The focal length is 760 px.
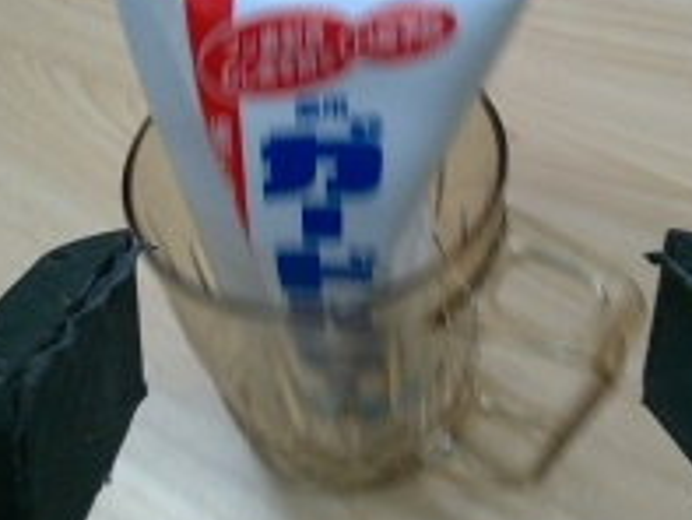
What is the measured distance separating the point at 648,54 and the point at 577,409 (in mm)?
161

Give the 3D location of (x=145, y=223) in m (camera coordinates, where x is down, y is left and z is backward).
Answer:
(-0.008, 0.042, -0.158)

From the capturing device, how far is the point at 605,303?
0.764 feet

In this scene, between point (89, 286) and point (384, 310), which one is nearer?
point (89, 286)

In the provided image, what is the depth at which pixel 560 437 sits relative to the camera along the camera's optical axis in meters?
0.213

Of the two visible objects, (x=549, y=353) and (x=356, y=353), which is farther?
(x=549, y=353)

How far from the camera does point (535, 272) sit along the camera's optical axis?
0.820 ft

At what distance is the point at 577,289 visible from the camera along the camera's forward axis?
0.802 ft

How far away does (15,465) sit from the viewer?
0.067m

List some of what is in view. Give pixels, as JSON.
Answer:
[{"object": "white toothpaste tube", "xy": [324, 107]}, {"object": "amber glass mug", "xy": [360, 335]}]

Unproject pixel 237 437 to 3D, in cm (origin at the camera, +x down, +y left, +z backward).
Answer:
(5.2, 3.2, -22.5)

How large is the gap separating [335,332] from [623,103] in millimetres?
199

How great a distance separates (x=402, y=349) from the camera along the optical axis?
0.498ft

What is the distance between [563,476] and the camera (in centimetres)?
21.0

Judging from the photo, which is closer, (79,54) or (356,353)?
(356,353)

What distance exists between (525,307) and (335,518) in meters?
0.088

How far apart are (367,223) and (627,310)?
5.18 inches

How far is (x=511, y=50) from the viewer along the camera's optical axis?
31.6 centimetres
